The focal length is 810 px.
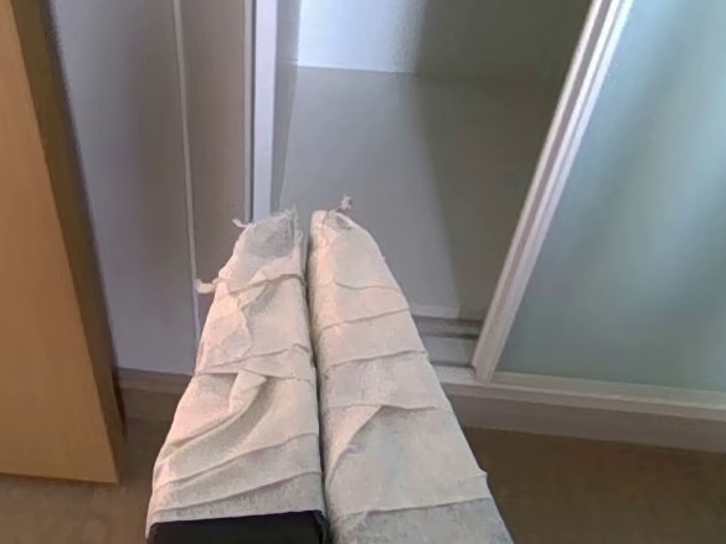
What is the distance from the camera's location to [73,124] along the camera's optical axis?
0.61 metres

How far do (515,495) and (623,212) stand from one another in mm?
330

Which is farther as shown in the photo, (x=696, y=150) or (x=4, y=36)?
(x=696, y=150)

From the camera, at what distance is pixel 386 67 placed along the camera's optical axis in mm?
1310

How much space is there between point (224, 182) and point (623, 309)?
1.342 ft

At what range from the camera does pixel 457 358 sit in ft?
3.02

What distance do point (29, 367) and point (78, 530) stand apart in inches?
8.75

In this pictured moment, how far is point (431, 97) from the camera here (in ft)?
4.18

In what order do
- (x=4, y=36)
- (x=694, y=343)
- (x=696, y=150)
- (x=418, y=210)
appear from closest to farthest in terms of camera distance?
(x=4, y=36)
(x=696, y=150)
(x=694, y=343)
(x=418, y=210)

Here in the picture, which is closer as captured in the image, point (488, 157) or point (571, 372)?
point (571, 372)

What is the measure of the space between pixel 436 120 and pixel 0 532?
819mm

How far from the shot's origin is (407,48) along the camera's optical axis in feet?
4.21

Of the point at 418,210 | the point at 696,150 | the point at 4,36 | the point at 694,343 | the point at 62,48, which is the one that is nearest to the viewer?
the point at 4,36

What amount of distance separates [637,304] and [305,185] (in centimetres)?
44.8

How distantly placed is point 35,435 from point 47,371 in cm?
11.4

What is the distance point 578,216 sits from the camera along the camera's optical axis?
743 millimetres

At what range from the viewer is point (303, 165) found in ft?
3.66

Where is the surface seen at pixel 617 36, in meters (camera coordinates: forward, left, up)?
(0.622, -0.177, 0.169)

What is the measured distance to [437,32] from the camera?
1.26 m

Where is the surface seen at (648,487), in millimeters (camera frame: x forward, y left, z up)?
(924, -297, -231)

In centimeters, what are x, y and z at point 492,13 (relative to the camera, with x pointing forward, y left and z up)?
(124.0, -18.1, 37.9)

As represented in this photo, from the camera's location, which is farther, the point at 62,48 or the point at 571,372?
the point at 571,372

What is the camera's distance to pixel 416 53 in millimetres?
1290
